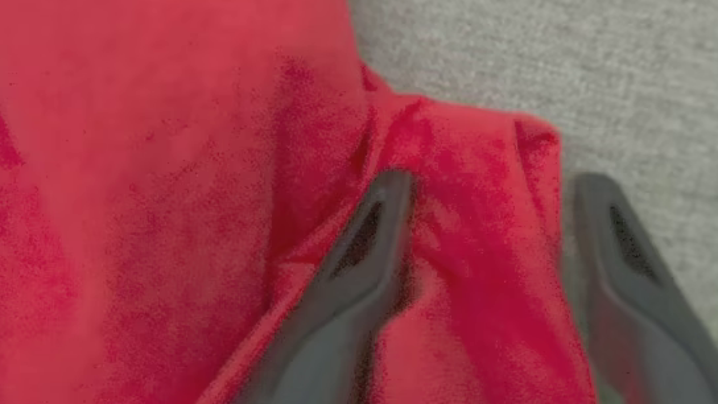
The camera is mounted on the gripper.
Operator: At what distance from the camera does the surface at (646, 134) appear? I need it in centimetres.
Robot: 9.1cm.
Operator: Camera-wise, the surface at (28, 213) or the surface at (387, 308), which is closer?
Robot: The surface at (387, 308).
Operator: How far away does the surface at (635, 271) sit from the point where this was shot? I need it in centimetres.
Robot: 8.2cm.
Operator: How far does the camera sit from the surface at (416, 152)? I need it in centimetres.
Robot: 10.0cm.
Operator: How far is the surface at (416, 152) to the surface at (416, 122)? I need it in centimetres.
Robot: 0.5cm.
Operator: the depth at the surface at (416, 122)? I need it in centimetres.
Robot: 9.9cm.
